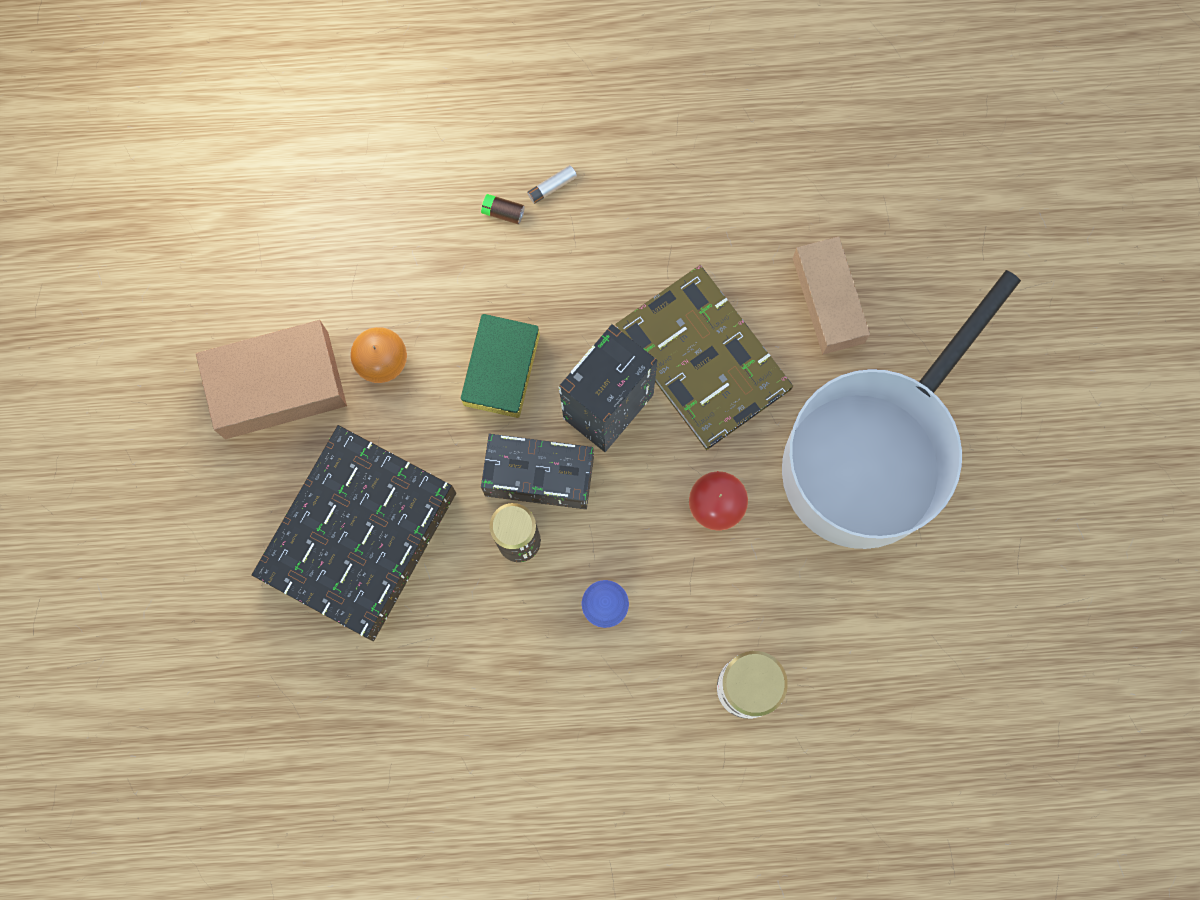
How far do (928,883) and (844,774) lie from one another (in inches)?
6.18

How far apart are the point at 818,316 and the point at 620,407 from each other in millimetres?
303

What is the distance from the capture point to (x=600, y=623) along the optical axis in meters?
1.881

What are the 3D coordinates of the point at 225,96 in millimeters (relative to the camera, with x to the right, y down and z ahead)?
(-485, -458, 2056)

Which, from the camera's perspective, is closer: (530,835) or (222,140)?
(530,835)

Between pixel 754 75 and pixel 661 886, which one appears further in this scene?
pixel 754 75

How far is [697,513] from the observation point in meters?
1.898

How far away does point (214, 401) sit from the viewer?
1917mm

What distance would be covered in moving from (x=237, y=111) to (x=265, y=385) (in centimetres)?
38.8

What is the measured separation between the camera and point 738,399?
1952 millimetres

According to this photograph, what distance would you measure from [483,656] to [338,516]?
24.2 centimetres

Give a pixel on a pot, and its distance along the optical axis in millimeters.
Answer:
(880, 446), 1957 millimeters

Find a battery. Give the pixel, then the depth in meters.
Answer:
[552, 184], 2.011 meters

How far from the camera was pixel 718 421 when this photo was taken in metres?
1.947

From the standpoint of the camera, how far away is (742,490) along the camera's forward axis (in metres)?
1.898

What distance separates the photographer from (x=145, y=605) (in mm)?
1931

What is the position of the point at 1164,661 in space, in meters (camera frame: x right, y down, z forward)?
(0.679, 0.254, 1.909)

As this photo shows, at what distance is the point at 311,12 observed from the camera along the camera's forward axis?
207.8 cm
